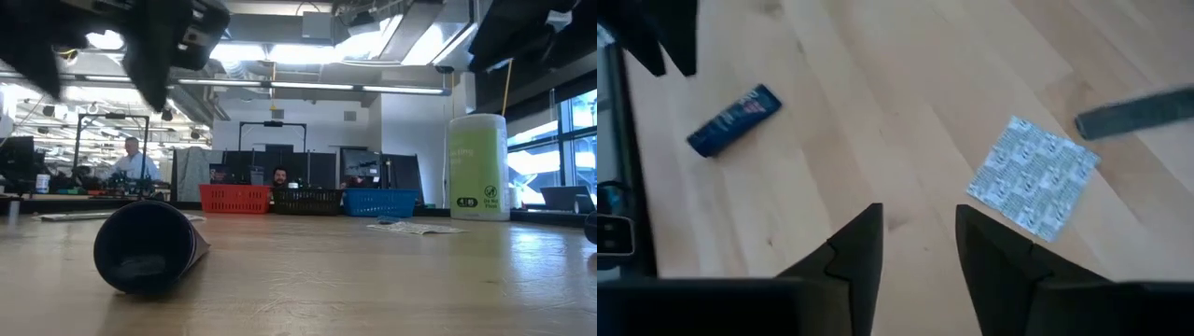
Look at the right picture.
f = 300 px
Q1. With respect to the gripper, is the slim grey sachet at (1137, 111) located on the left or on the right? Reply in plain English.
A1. Relative to my fingers, the slim grey sachet at (1137, 111) is on my right.

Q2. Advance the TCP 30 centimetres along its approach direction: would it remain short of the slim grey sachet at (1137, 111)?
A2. Nope

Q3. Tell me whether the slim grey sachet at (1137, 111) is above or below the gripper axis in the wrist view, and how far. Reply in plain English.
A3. In the gripper frame, the vertical correction needed to align with the slim grey sachet at (1137, 111) is 0.6 centimetres up.

